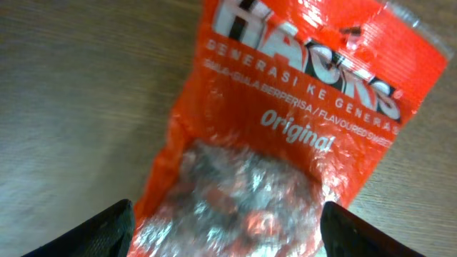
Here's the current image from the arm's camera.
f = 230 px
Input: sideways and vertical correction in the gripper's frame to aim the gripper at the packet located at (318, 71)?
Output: 4.2 centimetres to the right, 5.1 centimetres up
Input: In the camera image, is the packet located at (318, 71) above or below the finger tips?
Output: above
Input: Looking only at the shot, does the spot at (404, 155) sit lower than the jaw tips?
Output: no
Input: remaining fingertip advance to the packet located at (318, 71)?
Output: 3.7 centimetres
